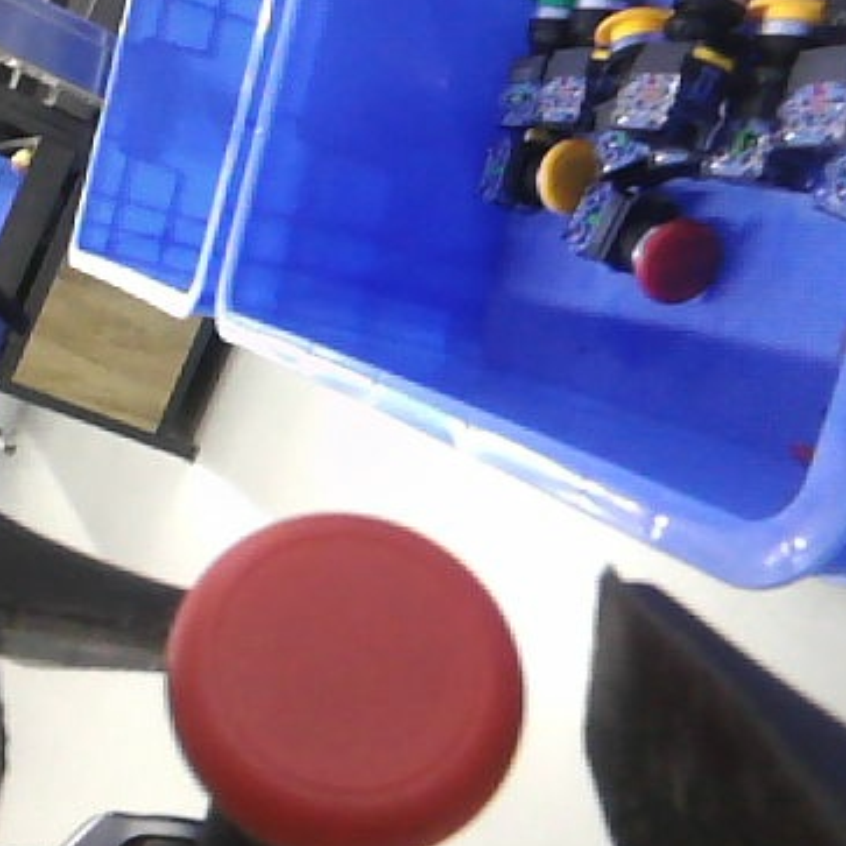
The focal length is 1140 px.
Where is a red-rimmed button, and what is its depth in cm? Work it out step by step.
Pixel: (679, 257)
Edges: (661, 224), (696, 295)
Span in pixels = sqrt((696 - 661)^2 + (295 - 224)^2) = 79 px
Real span: about 3.4 cm
Depth = focal length * real span / span in pixels = 1140 * 3.4 / 79 = 49.1 cm
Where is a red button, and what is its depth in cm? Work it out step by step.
Pixel: (348, 693)
Edges: (249, 539), (442, 839)
Span in pixels = sqrt((442 - 249)^2 + (839 - 539)^2) = 357 px
Real span: about 3.8 cm
Depth = focal length * real span / span in pixels = 1140 * 3.8 / 357 = 12.1 cm
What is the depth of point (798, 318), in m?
0.435
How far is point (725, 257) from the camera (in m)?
0.476
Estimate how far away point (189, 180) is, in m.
1.003
